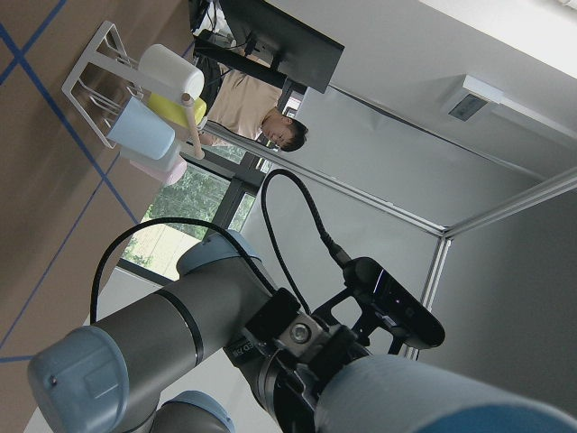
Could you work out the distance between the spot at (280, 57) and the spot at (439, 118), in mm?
1987 mm.
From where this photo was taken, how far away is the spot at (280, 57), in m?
1.153 m.
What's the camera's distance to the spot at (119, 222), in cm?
108.2 cm.
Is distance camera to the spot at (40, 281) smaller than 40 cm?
No.
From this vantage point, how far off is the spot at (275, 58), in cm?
116.0 cm.
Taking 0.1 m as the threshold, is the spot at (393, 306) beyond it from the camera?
Yes.
